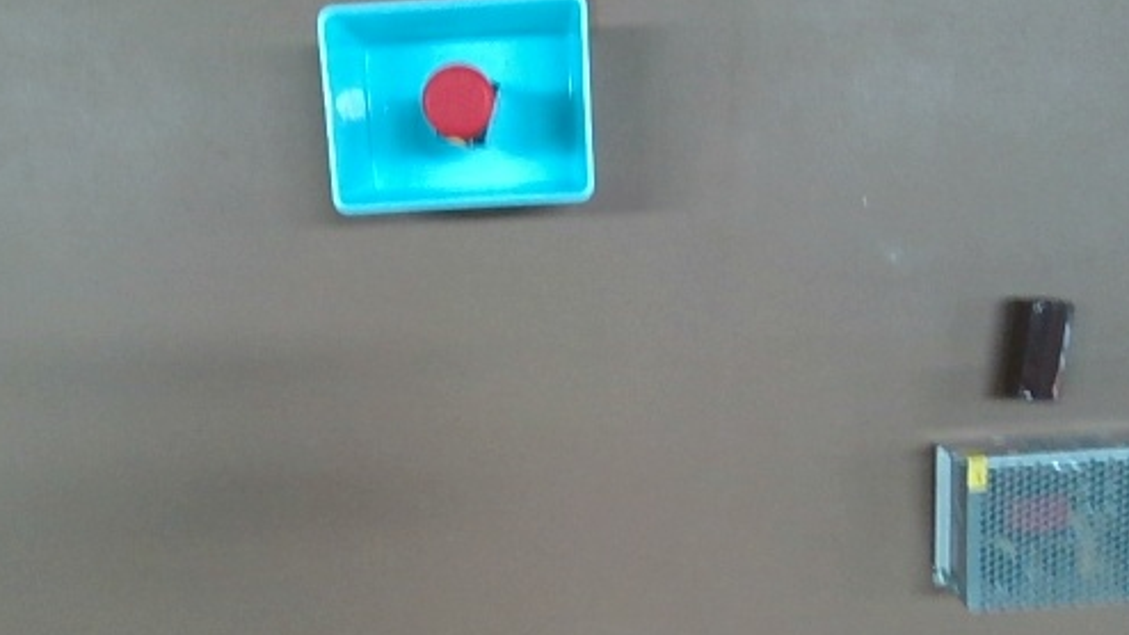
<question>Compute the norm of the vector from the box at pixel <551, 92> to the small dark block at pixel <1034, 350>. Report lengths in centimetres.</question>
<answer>Approximately 33.3 centimetres</answer>
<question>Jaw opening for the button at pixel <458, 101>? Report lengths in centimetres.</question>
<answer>Approximately 3.9 centimetres</answer>
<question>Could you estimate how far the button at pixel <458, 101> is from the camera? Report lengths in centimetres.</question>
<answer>Approximately 46.8 centimetres</answer>
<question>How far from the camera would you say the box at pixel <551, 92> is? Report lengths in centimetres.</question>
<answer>Approximately 54.0 centimetres</answer>
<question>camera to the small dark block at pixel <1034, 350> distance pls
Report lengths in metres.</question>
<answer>Approximately 0.536 metres</answer>
